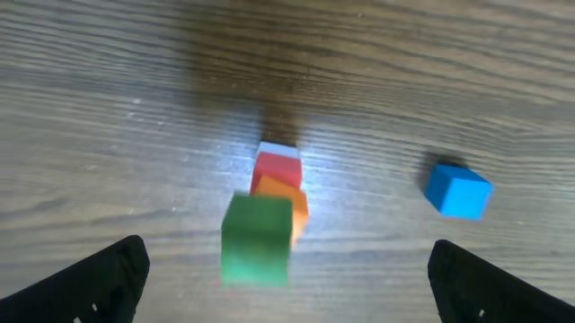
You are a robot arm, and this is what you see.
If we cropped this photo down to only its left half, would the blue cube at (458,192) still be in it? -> No.
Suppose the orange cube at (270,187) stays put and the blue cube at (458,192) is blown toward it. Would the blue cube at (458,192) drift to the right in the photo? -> No.
